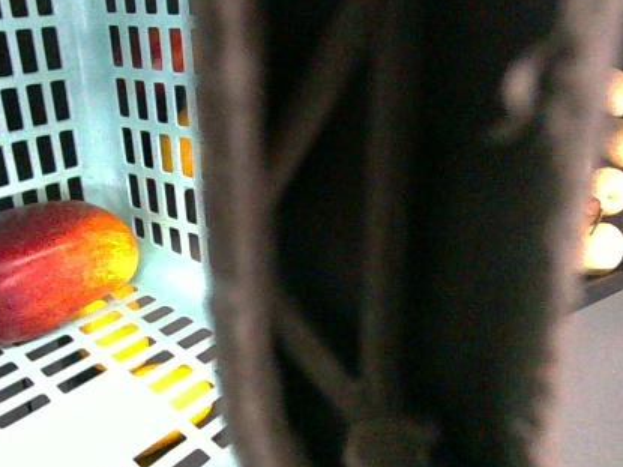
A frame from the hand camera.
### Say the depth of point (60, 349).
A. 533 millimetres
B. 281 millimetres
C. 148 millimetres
B. 281 millimetres

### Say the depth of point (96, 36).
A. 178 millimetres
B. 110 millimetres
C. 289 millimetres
C. 289 millimetres

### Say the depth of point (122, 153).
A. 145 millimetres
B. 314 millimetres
B. 314 millimetres

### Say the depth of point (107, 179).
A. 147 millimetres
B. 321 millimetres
B. 321 millimetres

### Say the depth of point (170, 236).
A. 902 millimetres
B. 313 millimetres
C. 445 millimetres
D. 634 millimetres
B. 313 millimetres

